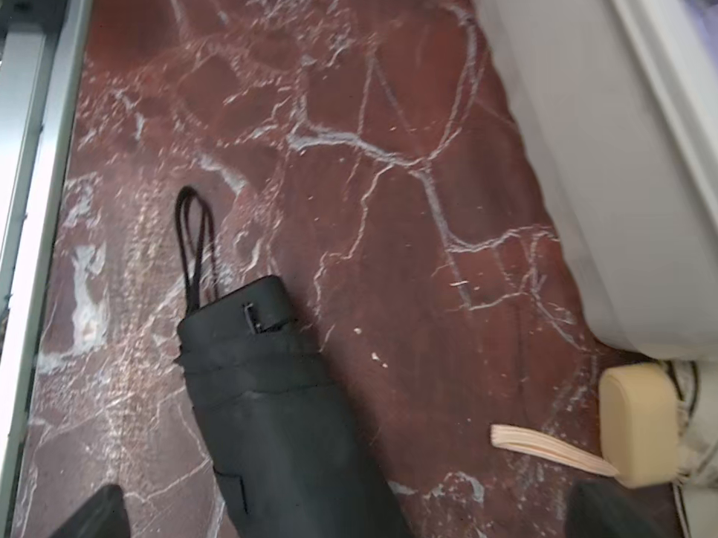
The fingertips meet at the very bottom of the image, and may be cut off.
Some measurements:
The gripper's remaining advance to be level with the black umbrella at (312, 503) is 7.2 centimetres.
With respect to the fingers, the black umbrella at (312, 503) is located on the left.
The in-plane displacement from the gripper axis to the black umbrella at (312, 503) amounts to 1.7 centimetres to the left and 9.8 centimetres down.
